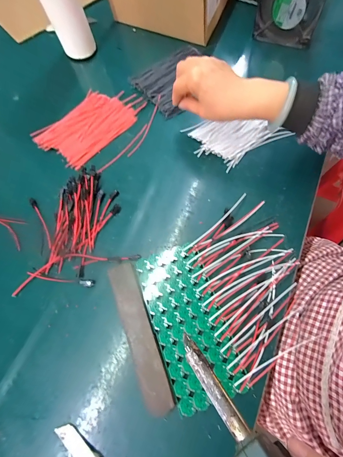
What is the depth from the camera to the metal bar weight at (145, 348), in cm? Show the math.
Edges: (117, 263), (164, 416)
True size across the line of sight ≈ 21.9 cm
Size in pixels = √((164 − 117)² + (416 − 263)²) = 160 px
Focal length ≈ 230 px
Depth = focal length × true size ÷ size in pixels = 230 × 21.9 ÷ 160 = 31.5 cm
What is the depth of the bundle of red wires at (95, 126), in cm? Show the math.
Edges: (31, 136), (145, 102)
True size across the line of sight ≈ 22.0 cm
Size in pixels = √((145 − 31)² + (136 − 102)²) = 119 px
Depth = focal length × true size ÷ size in pixels = 230 × 22.0 ÷ 119 = 42.5 cm
